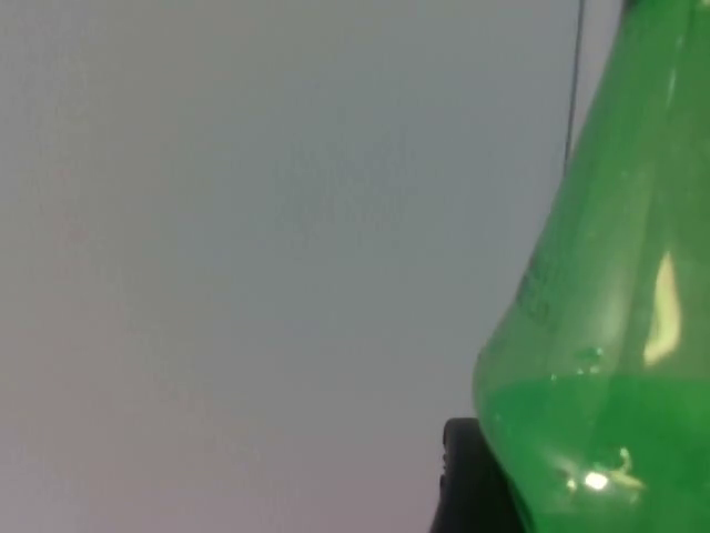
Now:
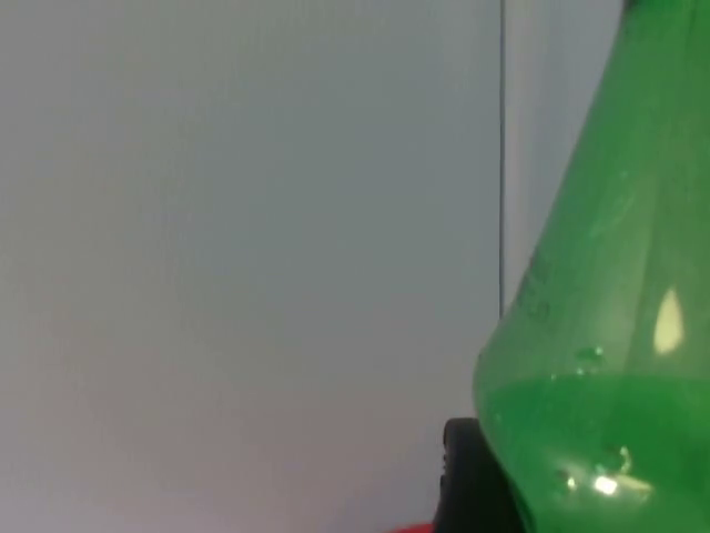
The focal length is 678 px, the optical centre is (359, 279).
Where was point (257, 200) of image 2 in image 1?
[331, 447]
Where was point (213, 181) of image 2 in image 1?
[298, 436]
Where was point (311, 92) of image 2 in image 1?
[382, 368]
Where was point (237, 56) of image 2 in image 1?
[328, 347]
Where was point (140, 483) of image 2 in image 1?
out of view
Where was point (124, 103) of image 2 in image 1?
[239, 387]
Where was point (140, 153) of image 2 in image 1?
[246, 420]
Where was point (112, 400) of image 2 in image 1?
out of view
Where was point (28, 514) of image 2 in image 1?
out of view
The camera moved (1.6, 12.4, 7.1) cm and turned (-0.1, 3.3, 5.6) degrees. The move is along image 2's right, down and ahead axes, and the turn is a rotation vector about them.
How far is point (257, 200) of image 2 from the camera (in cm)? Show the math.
Same point in image 1: (331, 447)
Lens distortion: small
Corrected for the turn = (331, 447) rotated by (0.1, -3.3, -5.6) degrees = (308, 450)
Parallax in y = 450 - 200 = 250 px
Pixels from centre = 450 - 279 = 171 px
Depth = (focal length * move down - pixels from centre * move ahead) / parallax = (678 * 12.4 - 171 * 7.1) / 250 = (8407.2 - 1214.1) / 250 = 7193.1 / 250 = 28.8 cm
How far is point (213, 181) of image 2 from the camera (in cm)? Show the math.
Same point in image 1: (298, 436)
Lens distortion: small
Corrected for the turn = (298, 436) rotated by (0.1, -3.3, -5.6) degrees = (274, 443)
Parallax in y = 443 - 181 = 262 px
Pixels from centre = 443 - 279 = 164 px
Depth = (focal length * move down - pixels from centre * move ahead) / parallax = (678 * 12.4 - 164 * 7.1) / 262 = (8407.2 - 1164.4) / 262 = 7242.8 / 262 = 27.6 cm
